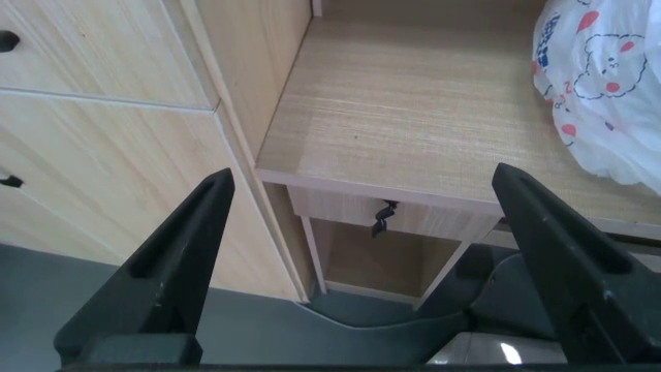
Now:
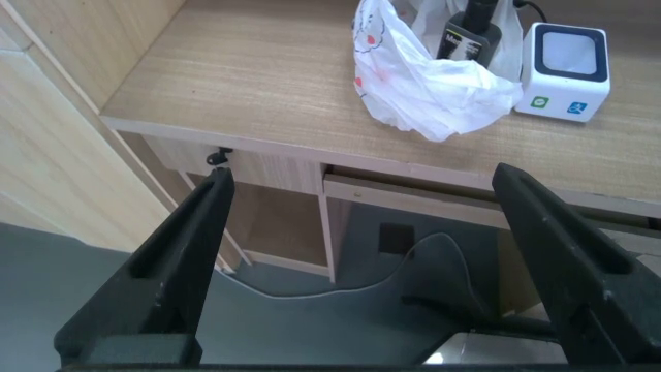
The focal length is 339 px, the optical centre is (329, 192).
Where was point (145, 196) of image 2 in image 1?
[260, 242]
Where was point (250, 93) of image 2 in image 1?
[422, 138]
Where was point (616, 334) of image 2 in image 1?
on the gripper
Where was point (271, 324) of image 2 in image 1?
[355, 359]
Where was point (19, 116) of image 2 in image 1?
[159, 170]
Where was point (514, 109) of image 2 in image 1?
out of view
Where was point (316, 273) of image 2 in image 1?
[396, 301]
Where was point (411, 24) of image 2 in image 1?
hidden
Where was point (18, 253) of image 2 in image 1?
[75, 286]
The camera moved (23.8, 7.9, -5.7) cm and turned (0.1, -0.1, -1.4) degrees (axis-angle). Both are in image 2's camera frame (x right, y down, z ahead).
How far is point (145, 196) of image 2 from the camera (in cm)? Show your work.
Match in image 1: (260, 242)
Lens distortion: small
Without the rotation = (260, 242) rotated by (-0.1, 0.1, 1.4) degrees = (259, 241)
Parallax in x = 259 - 145 = 114 px
Pixels from centre = 259 - 329 = -70 px
Depth = (focal length * move right - pixels from centre * move ahead) / parallax = (339 * 23.8 - (-70) * (-5.7)) / 114 = (8068.2 - 399) / 114 = 7669.2 / 114 = 67.3 cm
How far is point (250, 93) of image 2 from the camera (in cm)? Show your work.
Match in image 1: (422, 138)
Lens distortion: small
Without the rotation = (422, 138) rotated by (-0.1, 0.1, 1.4) degrees = (424, 141)
Parallax in x = 424 - 250 = 174 px
Pixels from centre = 424 - 329 = 95 px
Depth = (focal length * move right - pixels from centre * move ahead) / parallax = (339 * 23.8 - 95 * (-5.7)) / 174 = (8068.2 - (-541.5)) / 174 = 8609.7 / 174 = 49.5 cm
